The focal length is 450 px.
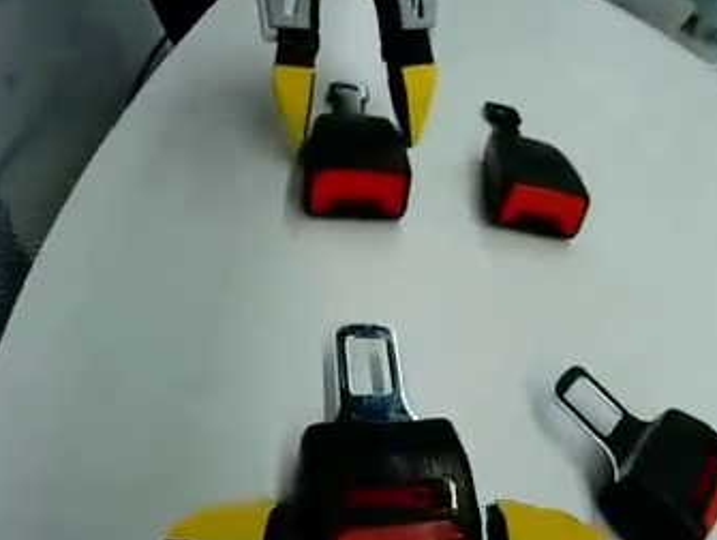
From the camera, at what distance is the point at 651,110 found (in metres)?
0.441

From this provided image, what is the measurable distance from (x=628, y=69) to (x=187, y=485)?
0.734 m

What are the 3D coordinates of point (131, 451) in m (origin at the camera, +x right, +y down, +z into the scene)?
(-0.080, 0.062, 0.135)

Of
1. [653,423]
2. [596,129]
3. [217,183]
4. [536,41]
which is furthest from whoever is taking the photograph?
[536,41]

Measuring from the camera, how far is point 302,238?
21.5 cm

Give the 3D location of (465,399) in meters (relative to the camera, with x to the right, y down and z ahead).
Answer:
(0.041, 0.049, 0.165)

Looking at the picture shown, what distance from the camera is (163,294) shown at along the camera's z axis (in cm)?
18.4

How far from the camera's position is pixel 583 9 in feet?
2.985

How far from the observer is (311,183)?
0.209 metres

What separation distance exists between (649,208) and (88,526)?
1.210 ft

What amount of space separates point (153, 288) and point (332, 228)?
91 mm

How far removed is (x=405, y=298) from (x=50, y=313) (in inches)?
6.33

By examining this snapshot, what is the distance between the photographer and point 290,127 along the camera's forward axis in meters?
0.239

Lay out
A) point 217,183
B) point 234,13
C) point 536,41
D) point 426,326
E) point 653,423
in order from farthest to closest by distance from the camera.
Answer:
point 536,41 → point 234,13 → point 217,183 → point 426,326 → point 653,423

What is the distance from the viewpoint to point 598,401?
15.5 centimetres

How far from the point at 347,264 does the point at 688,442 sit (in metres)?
0.163

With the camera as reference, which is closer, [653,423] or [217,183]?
[653,423]

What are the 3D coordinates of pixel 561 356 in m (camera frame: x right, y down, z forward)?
(0.090, 0.038, 0.184)

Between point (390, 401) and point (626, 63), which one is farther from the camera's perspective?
point (626, 63)

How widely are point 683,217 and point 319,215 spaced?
275 millimetres

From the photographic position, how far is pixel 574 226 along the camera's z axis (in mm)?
226

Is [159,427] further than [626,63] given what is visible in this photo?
No

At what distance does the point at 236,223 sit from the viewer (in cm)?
21.8
